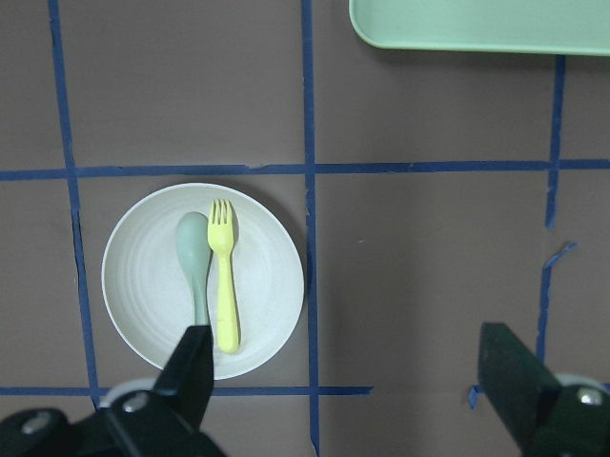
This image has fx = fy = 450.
Input: Test item: indicate whether the plate located at x=144, y=276 is located left or right of the gripper.
Output: left
Input: What is the depth gap between the gripper fingertips and the plate located at x=144, y=276, along the approach direction only (meters)?
Output: 0.283
